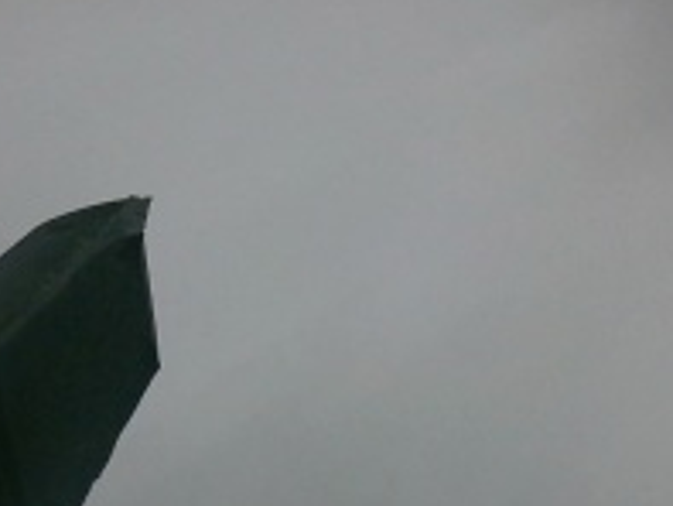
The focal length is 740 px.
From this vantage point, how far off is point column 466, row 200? 10.3 inches.
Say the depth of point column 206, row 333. 8.9 inches.
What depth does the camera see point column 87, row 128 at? 11.6 inches.
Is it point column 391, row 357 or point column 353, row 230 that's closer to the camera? Point column 391, row 357.
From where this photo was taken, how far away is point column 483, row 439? 7.9 inches.
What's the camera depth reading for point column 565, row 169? 10.7 inches.
